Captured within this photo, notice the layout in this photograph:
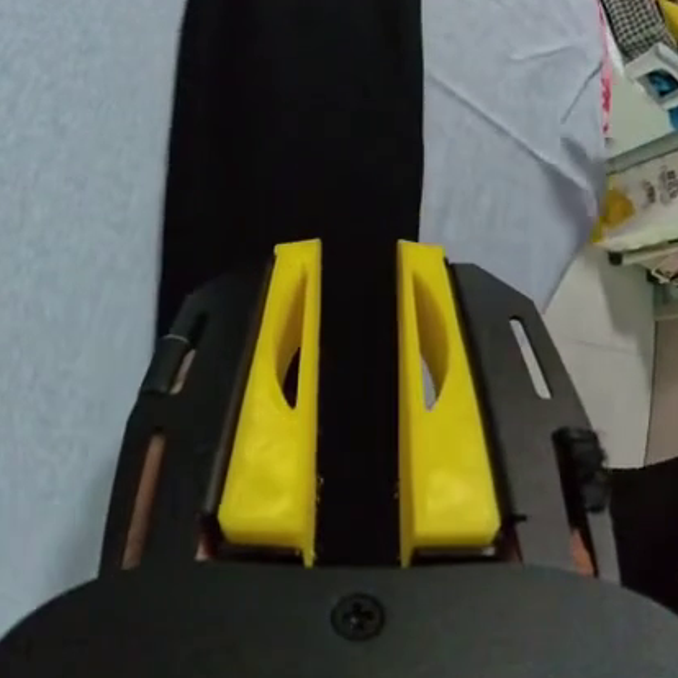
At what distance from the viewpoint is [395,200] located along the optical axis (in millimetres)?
359

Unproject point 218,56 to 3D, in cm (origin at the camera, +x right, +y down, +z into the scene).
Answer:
(-9.3, -20.7, 29.6)

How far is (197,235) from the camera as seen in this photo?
29.6 centimetres

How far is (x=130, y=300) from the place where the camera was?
27.8 centimetres

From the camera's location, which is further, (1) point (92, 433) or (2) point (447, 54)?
(2) point (447, 54)

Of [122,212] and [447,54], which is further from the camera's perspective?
[447,54]

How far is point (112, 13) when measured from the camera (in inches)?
10.35

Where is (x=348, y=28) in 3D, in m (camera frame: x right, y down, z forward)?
(0.006, -0.268, 0.343)

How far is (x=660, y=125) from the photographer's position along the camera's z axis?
5.076 feet

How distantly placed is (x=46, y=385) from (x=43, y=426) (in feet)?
0.084

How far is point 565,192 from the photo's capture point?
466 millimetres

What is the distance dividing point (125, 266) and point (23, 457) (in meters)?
0.138

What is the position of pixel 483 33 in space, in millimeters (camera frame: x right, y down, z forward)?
(161, -332, 420)

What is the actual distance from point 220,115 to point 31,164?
13.6 centimetres

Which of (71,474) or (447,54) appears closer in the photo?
(71,474)

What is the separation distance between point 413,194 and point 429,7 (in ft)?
0.722

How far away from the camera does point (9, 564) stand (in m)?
0.238

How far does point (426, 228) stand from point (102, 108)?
26.9cm

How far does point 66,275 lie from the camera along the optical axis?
0.854 feet

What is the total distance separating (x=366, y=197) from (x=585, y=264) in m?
1.979

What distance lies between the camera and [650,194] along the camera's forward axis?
1779 mm
